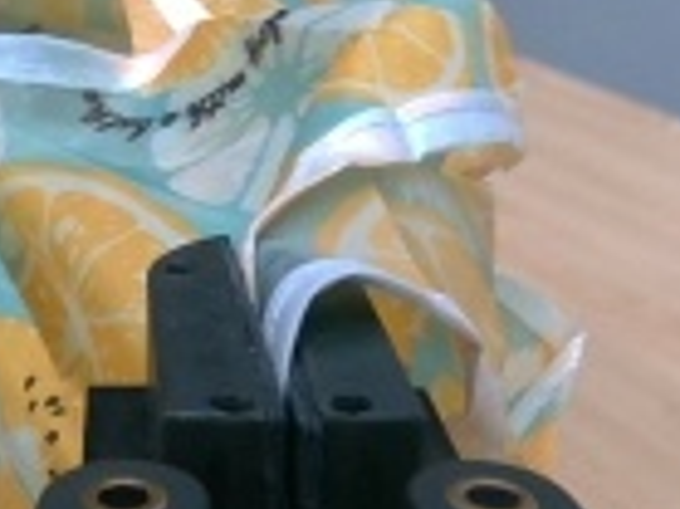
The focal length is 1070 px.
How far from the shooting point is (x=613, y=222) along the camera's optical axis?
51.5 centimetres

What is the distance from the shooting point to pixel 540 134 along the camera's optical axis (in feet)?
1.943

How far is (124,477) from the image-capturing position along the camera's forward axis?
0.235ft

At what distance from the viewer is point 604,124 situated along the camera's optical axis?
0.610 metres

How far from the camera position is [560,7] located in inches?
66.49

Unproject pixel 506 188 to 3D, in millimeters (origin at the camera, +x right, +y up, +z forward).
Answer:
(77, 32, 531)

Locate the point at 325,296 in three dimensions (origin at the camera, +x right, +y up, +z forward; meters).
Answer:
(-0.002, -0.004, 0.104)

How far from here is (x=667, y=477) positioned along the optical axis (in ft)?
1.204

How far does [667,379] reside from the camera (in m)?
0.415

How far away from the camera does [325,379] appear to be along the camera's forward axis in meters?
0.086

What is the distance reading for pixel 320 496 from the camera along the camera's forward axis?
81mm
